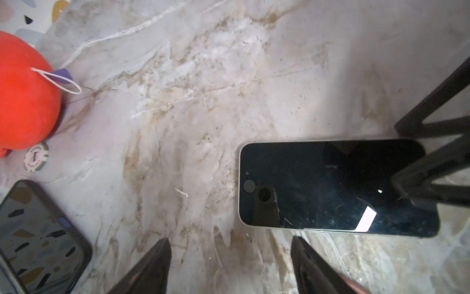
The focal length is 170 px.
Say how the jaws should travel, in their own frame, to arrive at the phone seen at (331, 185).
Right 8.6 cm, up 0.2 cm, forward 5.3 cm

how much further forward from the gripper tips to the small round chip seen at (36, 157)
14.6 cm

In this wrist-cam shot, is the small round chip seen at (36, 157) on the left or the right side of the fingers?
Left

